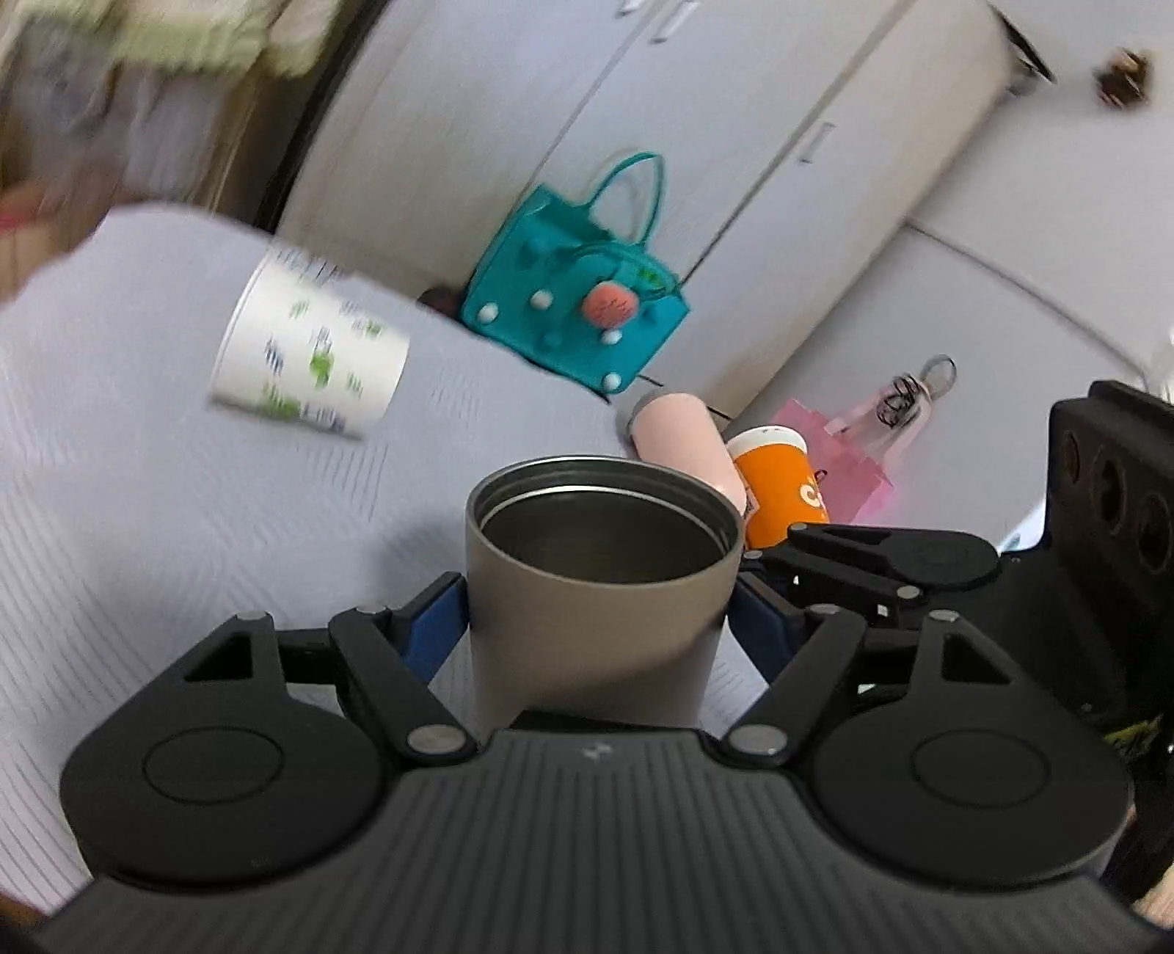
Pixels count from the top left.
[request] For a vector drawn from the orange cup at x=781, y=488 to the tan cup at x=598, y=587 in image coordinates, does its horizontal component point right or left?
[reply] Left.
[request] Suppose one were moved onto the camera's line of sight to the other, both keeping their distances. Which of the white paper cup at x=308, y=367 or the orange cup at x=781, y=488 would do the blocking?
[reply] The white paper cup.
[request] A gripper starting at the camera moves straight at a fixed speed. Which of the orange cup at x=781, y=488 or the white paper cup at x=308, y=367 takes more time to reach?
[reply] The orange cup.
[request] Which vertical edge of the frame is not the closest one to the white paper cup at x=308, y=367, left or right?
[reply] Right.
[request] Pushing the white paper cup at x=308, y=367 from its left side in the image, would it travel toward the middle or the edge of the photo?
[reply] The middle.
